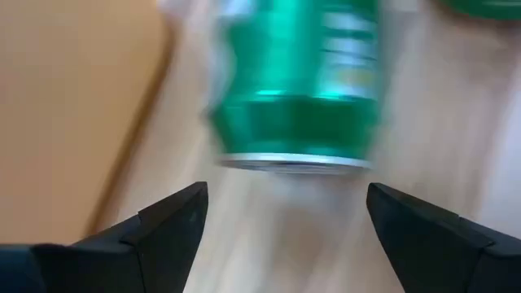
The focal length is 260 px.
camera range to the green can at 295,108 (mm) ... 77
Hand cam up/down from the tool axis for the green can at 295,108 ... up
